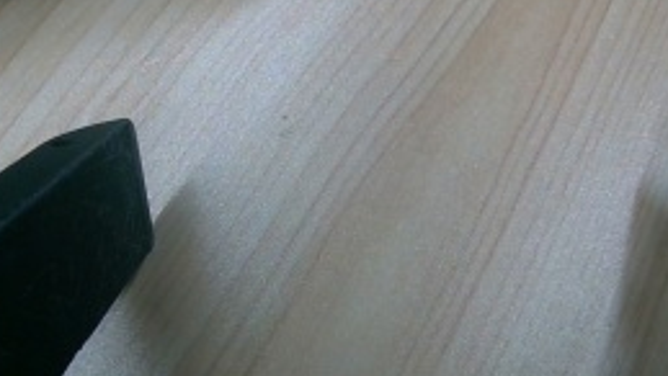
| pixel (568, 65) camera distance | 10.4 centimeters. |
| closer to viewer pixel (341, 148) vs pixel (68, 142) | Pixel (68, 142). |
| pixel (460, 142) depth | 10.0 centimeters. |
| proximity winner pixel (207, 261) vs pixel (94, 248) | Pixel (94, 248). |
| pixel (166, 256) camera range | 9.8 centimeters. |
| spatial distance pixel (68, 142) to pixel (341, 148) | 4.5 centimeters. |
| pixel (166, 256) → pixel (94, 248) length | 2.6 centimeters. |
